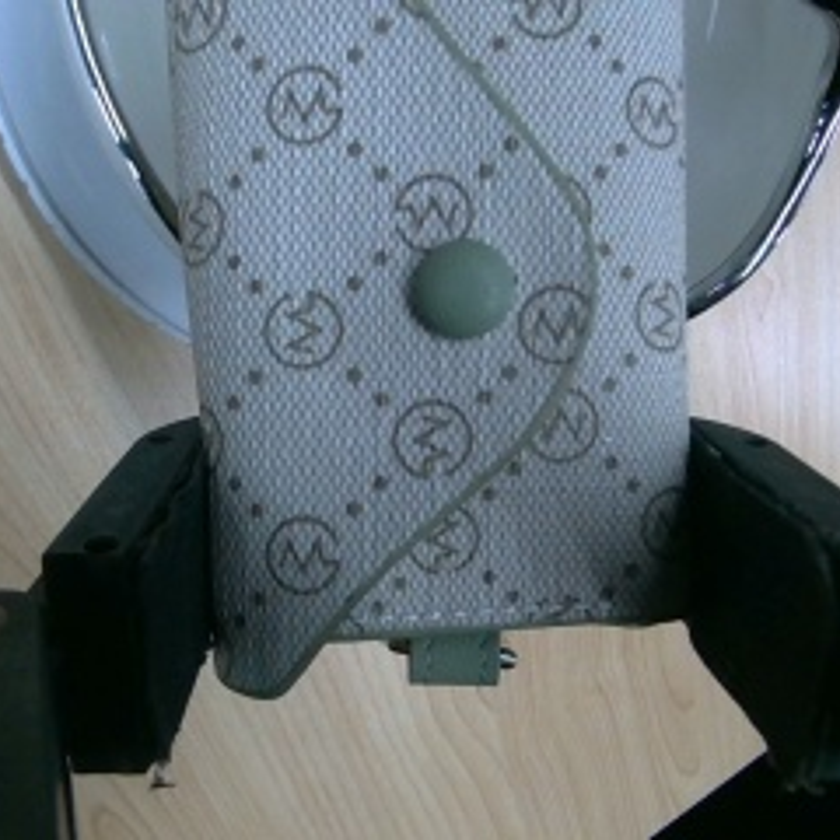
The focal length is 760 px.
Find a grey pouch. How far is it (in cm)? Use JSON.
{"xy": [428, 316], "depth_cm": 7.4}
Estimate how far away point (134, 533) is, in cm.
6.7
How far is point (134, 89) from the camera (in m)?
0.115
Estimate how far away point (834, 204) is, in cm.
28.8
